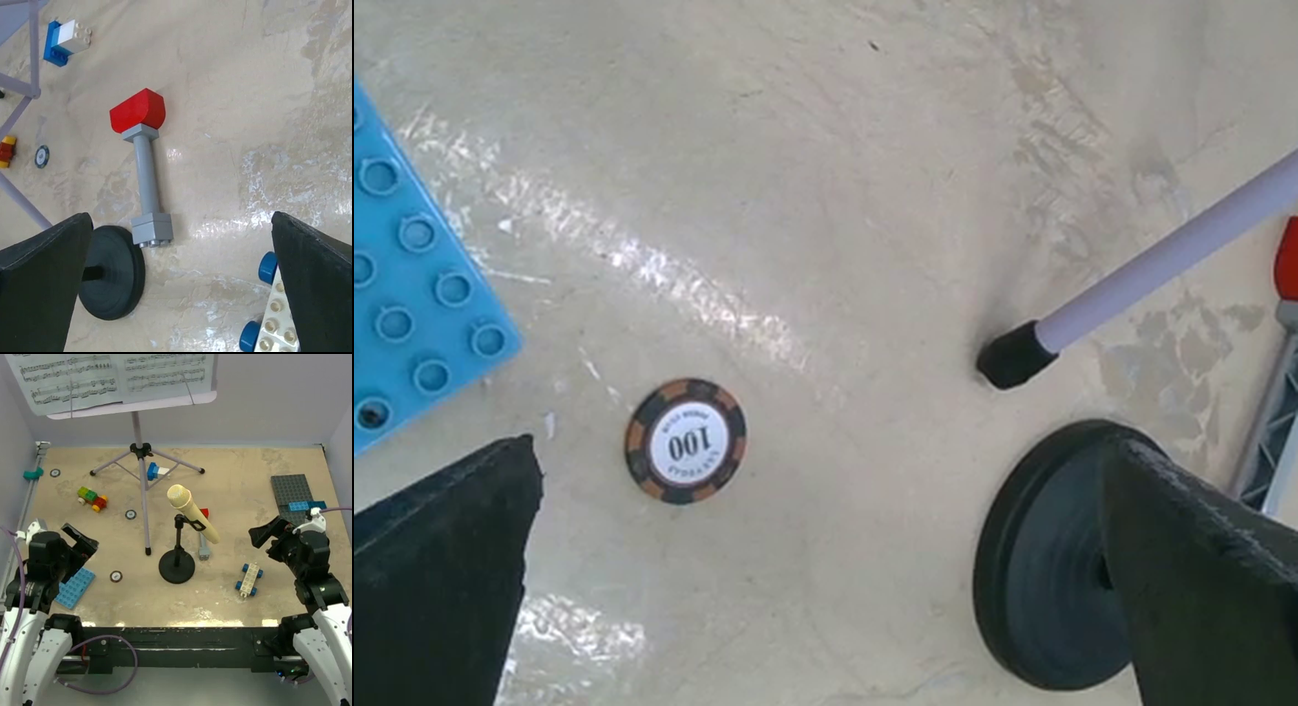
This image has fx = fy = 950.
Which one is less deep in the scene, the surface at column 375, row 228 or the music stand legs at column 1196, row 233?
[A] the music stand legs at column 1196, row 233
[B] the surface at column 375, row 228
Answer:
B
i need the depth for the tabletop at column 847, row 89
[A] 31 centimeters
[B] 12 centimeters
[C] 19 centimeters
[D] 51 centimeters
Answer:
A
Which has the larger distance to the camera, the surface at column 1239, row 252 or the surface at column 884, row 73?
[A] the surface at column 1239, row 252
[B] the surface at column 884, row 73
Answer:
A
What distance is the surface at column 970, row 664 from the camera at?
[A] 83 centimeters
[B] 18 centimeters
[C] 8 centimeters
[D] 39 centimeters
Answer:
D
Depth to the surface at column 971, row 353, please.
[A] 384 centimeters
[B] 175 centimeters
[C] 36 centimeters
[D] 80 centimeters
Answer:
C
Going by depth from the camera, is the surface at column 503, row 464 the nearer one relative to the surface at column 1077, row 25?
[A] No
[B] Yes
Answer:
B
